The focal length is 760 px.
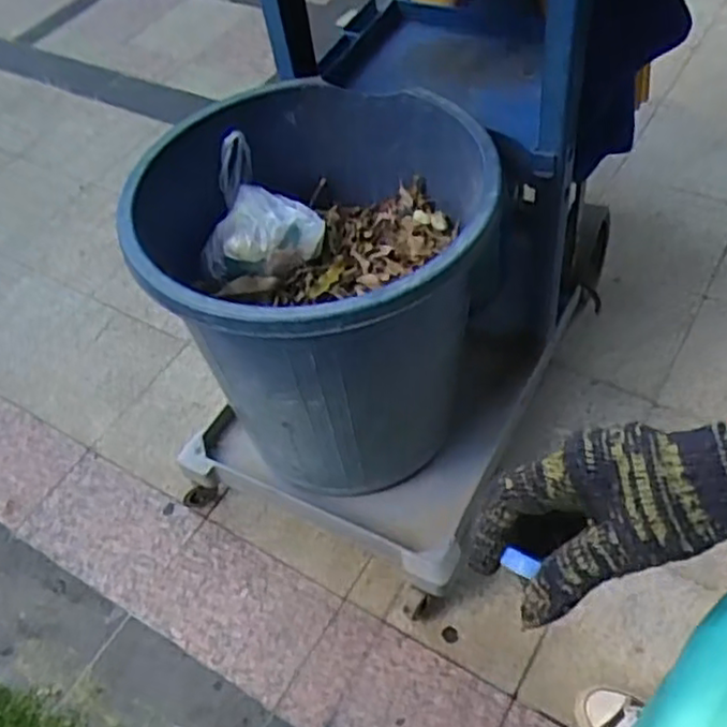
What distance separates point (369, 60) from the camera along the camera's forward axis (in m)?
1.17

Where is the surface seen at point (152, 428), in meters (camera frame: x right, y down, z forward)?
(-0.403, 0.124, 1.453)

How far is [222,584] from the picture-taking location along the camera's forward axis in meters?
1.27

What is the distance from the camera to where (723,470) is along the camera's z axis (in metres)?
0.36

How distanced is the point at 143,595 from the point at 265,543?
0.22 metres

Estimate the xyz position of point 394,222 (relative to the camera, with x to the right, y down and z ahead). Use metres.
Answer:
(0.044, -0.205, 1.103)

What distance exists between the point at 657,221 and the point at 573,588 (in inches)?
59.09

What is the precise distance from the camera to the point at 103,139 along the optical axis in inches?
72.69

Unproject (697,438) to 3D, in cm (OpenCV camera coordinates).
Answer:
(16.6, 3.7, 37.8)

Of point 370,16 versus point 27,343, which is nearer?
point 370,16

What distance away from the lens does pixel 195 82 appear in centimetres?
204.6

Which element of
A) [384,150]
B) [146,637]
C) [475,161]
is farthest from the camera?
[146,637]

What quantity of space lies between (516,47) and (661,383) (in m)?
0.69

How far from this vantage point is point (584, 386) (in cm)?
144.1

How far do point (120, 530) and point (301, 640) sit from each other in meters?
0.39

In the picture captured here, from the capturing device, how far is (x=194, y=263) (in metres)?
1.05

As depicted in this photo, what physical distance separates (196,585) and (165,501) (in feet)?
0.56

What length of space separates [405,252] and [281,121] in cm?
25.1

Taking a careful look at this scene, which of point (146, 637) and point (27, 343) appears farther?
point (27, 343)

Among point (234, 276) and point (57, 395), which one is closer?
point (234, 276)

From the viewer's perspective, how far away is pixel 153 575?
128.6 cm

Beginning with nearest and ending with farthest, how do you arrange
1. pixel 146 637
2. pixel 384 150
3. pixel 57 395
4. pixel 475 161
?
pixel 475 161
pixel 384 150
pixel 146 637
pixel 57 395

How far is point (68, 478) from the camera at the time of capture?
1.41 meters
